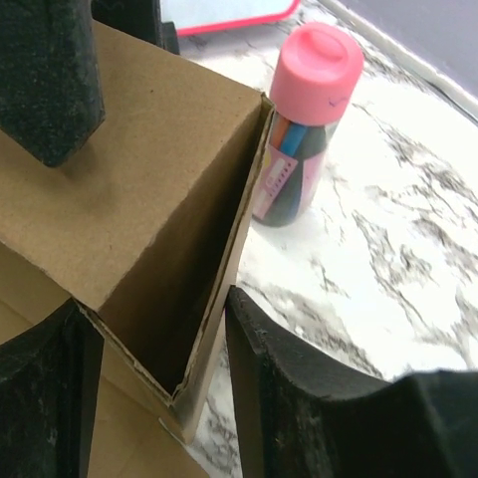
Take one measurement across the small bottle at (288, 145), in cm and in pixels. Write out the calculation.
Real span ≈ 12.7 cm
Edge pixels: (259, 221), (334, 27)
Span in the image = √((334 - 259)² + (221 - 27)²) = 208 px
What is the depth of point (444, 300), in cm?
27.8
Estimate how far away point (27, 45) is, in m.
0.062
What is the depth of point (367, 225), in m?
0.310
